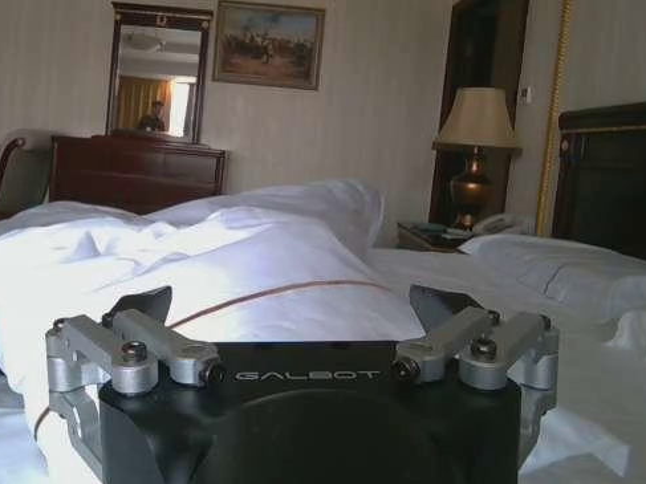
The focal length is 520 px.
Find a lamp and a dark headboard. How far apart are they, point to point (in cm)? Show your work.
Lamp: at (478, 123), depth ≈ 243.5 cm
Dark headboard: at (142, 175), depth ≈ 333.3 cm
Difference across the image ≈ 179.0 cm
Depth difference = 333.3 − 243.5 = 89.8 cm
Distance = √(difference across the image² + depth difference²) = √(179.0² + 89.8²) = 200.3 cm
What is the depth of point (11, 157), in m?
3.087
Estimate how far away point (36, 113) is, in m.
3.737
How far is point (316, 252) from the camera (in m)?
0.469
